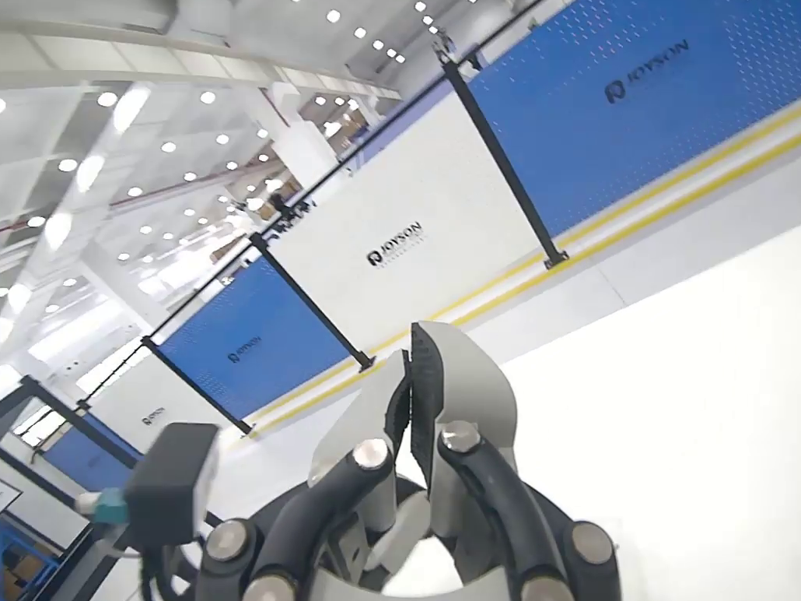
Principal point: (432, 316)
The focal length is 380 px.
Relative to the camera, what is the 3D location of the white sign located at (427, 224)? Give three values in centimetres along the axes x right, y down, z forward. Answer: (0.5, -54.2, 193.8)
